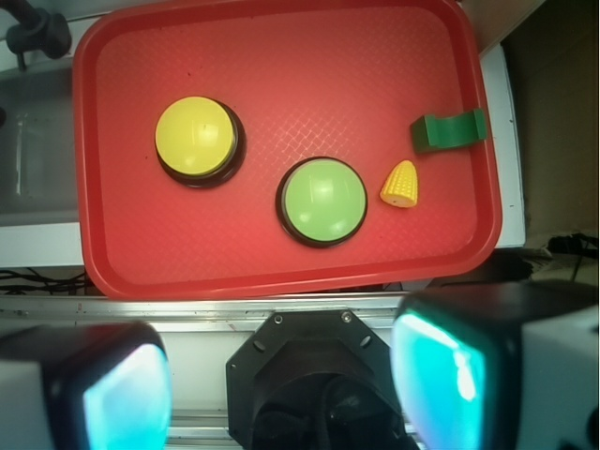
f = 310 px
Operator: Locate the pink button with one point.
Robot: no pink button visible
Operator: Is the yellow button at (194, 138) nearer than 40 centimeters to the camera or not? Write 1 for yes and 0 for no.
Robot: 1
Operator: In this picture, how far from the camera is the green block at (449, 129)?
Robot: 29.6 centimeters
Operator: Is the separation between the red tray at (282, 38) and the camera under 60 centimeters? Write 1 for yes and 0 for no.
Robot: 1
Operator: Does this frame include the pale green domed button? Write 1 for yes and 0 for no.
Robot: 1
